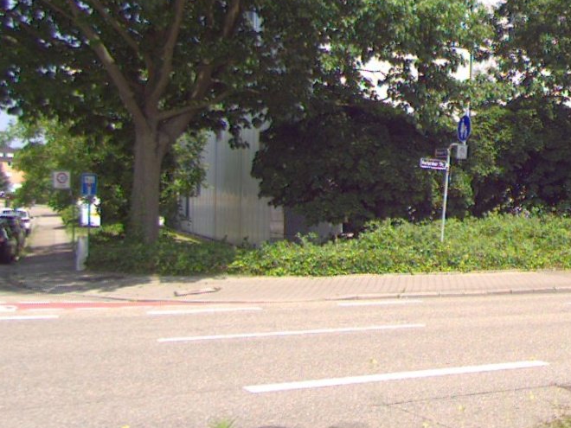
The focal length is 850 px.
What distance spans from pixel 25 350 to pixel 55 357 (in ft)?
2.09

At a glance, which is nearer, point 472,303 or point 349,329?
point 349,329

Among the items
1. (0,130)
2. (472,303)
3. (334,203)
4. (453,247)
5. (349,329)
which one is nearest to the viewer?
(349,329)

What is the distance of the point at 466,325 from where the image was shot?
10.8 m

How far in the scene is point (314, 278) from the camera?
58.9 ft

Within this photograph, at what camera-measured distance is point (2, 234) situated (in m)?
32.1

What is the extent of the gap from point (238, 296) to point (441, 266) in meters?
5.25

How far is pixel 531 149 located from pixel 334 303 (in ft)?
47.4

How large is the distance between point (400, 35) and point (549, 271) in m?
6.27

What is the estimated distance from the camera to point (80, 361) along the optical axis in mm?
8756

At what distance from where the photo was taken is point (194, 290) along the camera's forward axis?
691 inches

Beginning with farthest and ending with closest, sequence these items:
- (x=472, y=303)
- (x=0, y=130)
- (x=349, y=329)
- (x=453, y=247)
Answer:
1. (x=0, y=130)
2. (x=453, y=247)
3. (x=472, y=303)
4. (x=349, y=329)

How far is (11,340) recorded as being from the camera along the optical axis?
10.5m

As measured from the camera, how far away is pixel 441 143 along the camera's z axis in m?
19.8

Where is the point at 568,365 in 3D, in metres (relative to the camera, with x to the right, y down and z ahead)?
(2.69, 1.40, 7.81)

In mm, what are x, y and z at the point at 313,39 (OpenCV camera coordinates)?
(698, -3948, 20357)

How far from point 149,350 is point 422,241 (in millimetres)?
11326

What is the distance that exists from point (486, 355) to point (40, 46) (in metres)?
17.9

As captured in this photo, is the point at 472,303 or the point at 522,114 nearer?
the point at 472,303

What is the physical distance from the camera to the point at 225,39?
22802 millimetres

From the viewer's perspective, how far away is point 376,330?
10705 millimetres

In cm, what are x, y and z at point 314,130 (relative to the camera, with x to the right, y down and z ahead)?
(89, -232, 2518)

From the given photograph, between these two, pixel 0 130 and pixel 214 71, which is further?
pixel 0 130
